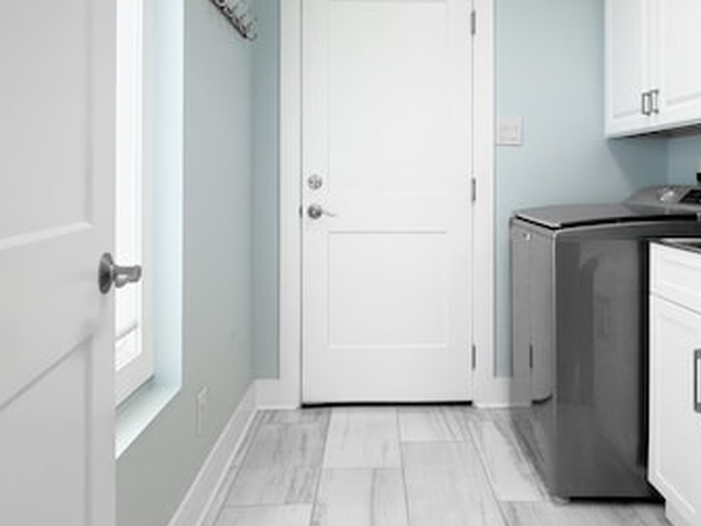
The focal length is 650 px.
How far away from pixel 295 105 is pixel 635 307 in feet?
5.55

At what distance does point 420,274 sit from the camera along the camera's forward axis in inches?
119

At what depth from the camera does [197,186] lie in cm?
205

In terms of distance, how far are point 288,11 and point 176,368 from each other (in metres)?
1.73

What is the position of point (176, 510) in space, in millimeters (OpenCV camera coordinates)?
(-450, 643, 1881)

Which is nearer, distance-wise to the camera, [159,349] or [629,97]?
[159,349]

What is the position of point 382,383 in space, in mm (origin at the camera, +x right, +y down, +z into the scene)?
(162, 538, 3089)

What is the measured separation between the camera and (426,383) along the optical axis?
3075 millimetres

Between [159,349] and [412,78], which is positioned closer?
[159,349]

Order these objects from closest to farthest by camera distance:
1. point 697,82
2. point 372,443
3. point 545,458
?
1. point 697,82
2. point 545,458
3. point 372,443

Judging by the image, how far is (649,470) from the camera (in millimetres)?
2095

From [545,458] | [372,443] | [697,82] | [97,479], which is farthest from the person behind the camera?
[372,443]

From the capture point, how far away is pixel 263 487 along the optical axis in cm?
236

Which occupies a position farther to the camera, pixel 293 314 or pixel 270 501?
pixel 293 314

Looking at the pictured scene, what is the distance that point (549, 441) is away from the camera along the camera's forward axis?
7.27 ft

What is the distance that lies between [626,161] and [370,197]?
1.21m

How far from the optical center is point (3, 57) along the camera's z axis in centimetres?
71

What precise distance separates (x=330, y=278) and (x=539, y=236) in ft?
3.54

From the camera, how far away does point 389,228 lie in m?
3.01

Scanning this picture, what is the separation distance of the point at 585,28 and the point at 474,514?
2110 mm

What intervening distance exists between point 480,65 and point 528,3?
366mm

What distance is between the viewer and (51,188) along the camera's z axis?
33.8 inches

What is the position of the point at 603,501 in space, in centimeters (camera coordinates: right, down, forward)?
(84, 77, 218)
